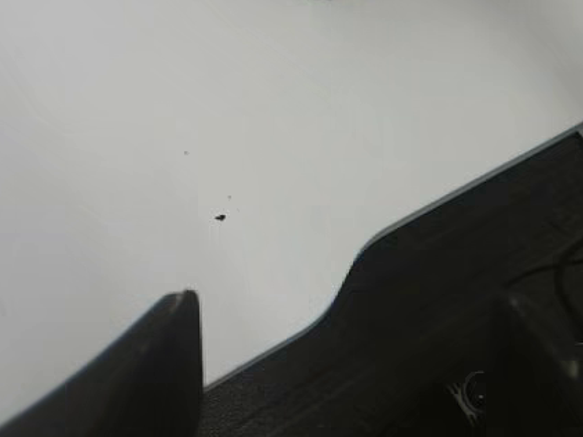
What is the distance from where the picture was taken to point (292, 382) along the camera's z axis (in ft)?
3.61

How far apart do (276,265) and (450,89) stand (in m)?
0.15

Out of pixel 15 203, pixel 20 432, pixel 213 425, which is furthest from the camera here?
pixel 213 425

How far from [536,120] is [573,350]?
322 millimetres

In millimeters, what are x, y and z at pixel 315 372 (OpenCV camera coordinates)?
(38, 243, 1106)

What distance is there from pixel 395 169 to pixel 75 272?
177mm

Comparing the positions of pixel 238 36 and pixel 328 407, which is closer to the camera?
pixel 238 36

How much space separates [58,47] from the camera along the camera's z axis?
407 mm

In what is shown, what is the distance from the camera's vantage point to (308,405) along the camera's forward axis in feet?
3.57

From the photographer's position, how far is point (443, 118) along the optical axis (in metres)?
0.39

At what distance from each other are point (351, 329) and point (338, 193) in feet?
2.58

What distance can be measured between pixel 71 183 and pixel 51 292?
59 millimetres

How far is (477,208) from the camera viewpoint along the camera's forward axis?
1220 mm

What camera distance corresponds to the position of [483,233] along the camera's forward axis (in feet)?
3.95

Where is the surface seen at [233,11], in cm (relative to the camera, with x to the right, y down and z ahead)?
(-3.7, -12.9, 42.0)

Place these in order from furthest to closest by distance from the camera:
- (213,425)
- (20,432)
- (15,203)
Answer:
(213,425), (15,203), (20,432)

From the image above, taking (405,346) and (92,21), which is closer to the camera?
(92,21)

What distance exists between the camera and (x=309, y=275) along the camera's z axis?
0.35m

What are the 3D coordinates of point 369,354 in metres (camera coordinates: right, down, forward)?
(0.126, 0.219, 1.117)

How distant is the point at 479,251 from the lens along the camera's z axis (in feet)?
3.91

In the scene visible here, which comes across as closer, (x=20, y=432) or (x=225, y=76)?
(x=20, y=432)

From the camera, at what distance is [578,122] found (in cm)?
39.2

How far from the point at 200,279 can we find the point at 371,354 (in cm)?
80.7
